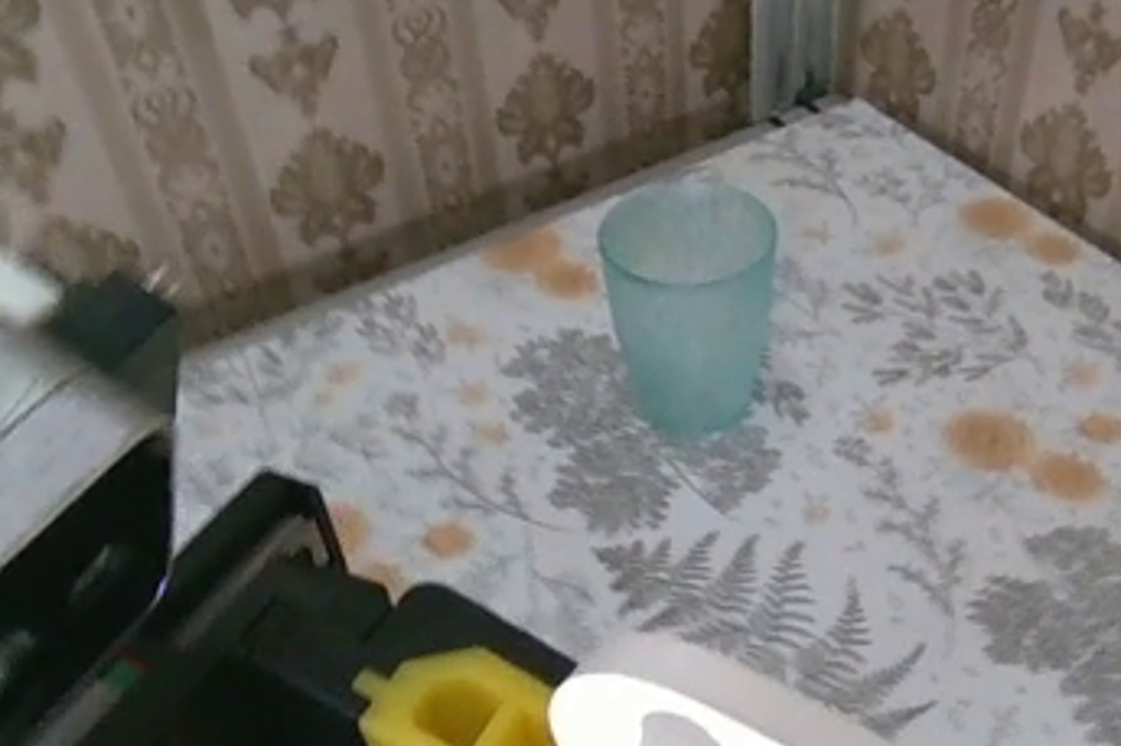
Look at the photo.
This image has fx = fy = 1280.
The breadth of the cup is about 6.8 centimetres.
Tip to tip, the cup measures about 11.7 centimetres.
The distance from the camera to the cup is 56.2 centimetres.
